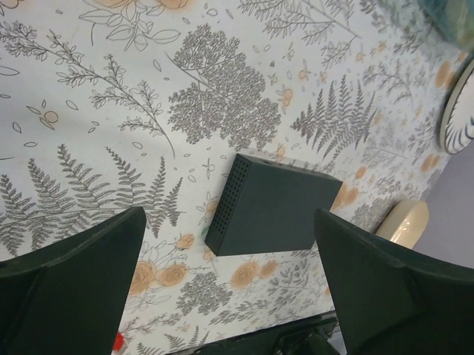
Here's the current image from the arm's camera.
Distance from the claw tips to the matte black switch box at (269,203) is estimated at 14.9 centimetres.
